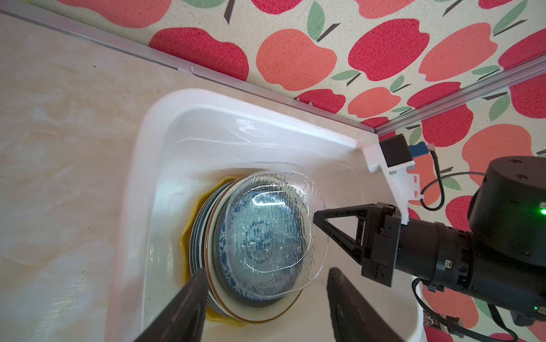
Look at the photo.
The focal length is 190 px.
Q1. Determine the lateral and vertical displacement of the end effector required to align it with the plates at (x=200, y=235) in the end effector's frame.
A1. left: 8.4 cm / down: 8.4 cm

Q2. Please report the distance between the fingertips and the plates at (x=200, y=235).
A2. 16.1 cm

